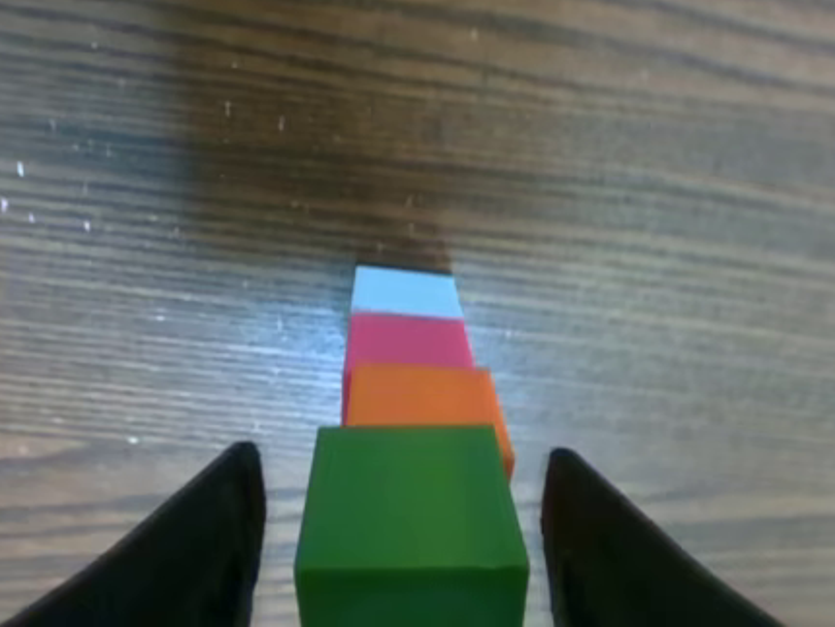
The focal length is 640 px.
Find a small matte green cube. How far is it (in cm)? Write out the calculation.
Location: (412, 552)
Edges: (301, 526), (519, 526)
Size in pixels = 519 - 301 = 218 px
Physical size ≈ 2.6 cm
Depth = focal length · physical size / size in pixels = 640 · 2.6 / 218 = 7.6 cm
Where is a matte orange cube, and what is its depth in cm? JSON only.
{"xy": [404, 395], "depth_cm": 10.8}
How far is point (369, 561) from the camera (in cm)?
6.9
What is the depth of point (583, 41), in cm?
14.7
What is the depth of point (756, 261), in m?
0.167
